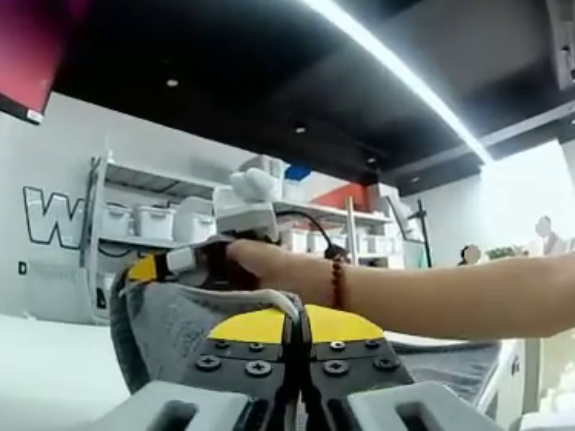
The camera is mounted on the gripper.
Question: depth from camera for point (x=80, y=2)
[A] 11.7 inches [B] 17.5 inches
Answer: [B]

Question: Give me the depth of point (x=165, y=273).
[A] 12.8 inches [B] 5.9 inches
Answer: [A]

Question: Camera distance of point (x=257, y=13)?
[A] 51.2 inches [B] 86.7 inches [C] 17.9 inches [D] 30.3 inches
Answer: [B]

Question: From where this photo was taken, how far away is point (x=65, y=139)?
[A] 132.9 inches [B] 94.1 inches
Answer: [B]

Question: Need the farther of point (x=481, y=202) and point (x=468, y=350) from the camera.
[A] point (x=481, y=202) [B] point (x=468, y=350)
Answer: [A]

